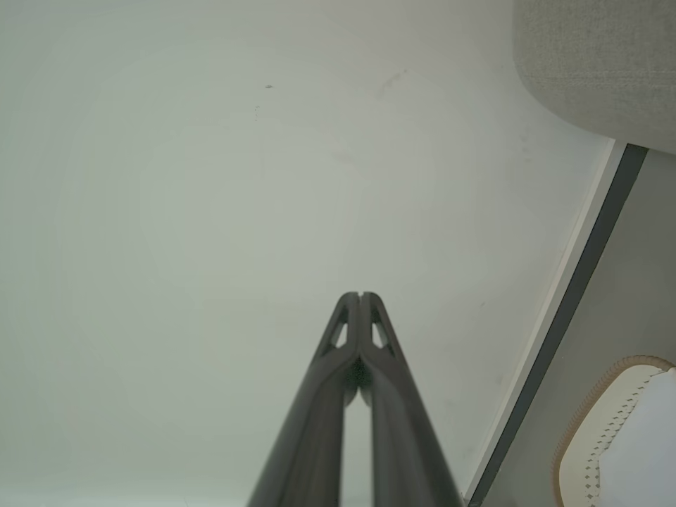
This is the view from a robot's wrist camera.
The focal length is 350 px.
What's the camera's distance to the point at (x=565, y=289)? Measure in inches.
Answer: 24.3 in.
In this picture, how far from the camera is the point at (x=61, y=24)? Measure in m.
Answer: 0.458 m.
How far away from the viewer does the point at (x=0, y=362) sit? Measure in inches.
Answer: 27.0 in.
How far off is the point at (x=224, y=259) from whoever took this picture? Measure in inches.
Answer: 23.8 in.
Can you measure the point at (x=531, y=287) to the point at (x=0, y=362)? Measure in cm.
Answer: 106.5 cm.
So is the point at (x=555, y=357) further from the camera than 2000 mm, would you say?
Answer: Nope.
